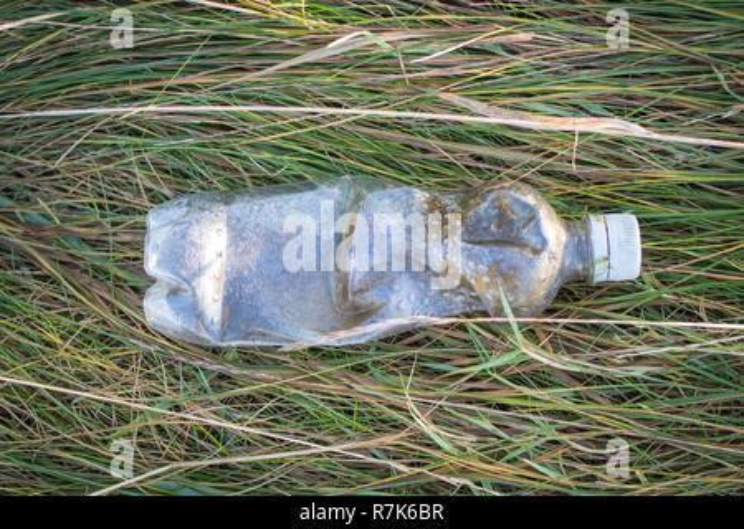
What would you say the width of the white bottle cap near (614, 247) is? 2.9 centimetres
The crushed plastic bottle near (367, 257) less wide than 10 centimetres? Yes
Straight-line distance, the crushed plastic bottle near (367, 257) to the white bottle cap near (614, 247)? 10.7 centimetres
